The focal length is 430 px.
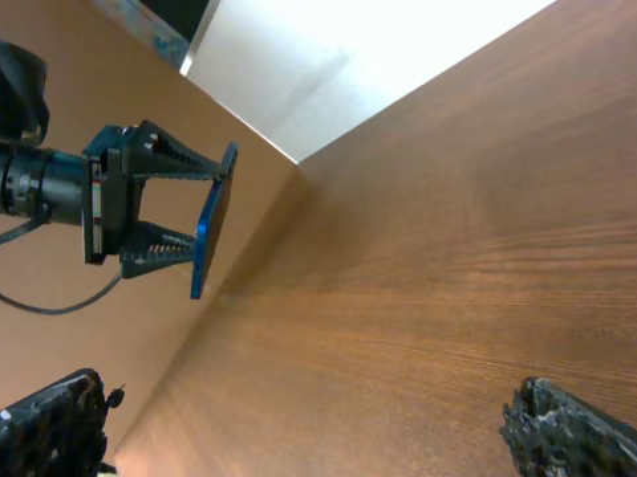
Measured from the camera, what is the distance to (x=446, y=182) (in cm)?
47.6

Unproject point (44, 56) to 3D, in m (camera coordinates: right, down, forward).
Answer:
(-0.599, -0.400, 0.926)

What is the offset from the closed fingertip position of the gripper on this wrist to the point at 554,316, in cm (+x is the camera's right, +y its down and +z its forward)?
(14.8, 1.4, 17.3)

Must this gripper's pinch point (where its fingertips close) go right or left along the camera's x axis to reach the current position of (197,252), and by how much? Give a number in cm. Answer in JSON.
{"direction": "left", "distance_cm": 9.6}

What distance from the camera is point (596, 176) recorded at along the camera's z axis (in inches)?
12.17

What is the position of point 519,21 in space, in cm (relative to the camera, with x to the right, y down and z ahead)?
(27.1, -29.3, 57.8)

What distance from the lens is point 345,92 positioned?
853 millimetres

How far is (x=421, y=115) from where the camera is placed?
657 mm

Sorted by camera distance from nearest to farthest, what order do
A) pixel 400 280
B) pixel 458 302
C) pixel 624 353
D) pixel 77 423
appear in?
pixel 77 423 < pixel 624 353 < pixel 458 302 < pixel 400 280

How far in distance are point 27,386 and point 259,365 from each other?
0.556 meters

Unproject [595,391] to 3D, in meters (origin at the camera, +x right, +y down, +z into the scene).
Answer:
(0.143, 0.079, 0.222)

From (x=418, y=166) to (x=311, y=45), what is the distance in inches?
15.19

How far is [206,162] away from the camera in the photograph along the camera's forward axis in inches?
13.82

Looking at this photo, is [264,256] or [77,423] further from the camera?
[264,256]

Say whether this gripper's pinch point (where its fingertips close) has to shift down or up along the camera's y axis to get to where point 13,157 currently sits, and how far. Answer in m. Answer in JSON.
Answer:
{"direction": "up", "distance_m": 0.096}

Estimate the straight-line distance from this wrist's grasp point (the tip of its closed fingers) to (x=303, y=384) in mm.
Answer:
378

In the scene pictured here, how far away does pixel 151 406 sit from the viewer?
2.839 ft

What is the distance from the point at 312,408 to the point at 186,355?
1.797 feet

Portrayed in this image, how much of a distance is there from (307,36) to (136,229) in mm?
557

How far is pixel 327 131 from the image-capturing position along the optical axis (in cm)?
99.3

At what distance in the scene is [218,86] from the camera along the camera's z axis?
105.5 centimetres

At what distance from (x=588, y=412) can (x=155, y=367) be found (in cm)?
97.4

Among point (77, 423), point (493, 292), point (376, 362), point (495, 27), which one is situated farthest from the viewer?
point (495, 27)

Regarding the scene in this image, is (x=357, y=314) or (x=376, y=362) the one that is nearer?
(x=376, y=362)

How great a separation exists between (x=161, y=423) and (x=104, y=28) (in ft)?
2.911

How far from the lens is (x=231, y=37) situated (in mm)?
882

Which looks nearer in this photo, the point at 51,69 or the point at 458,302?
the point at 458,302
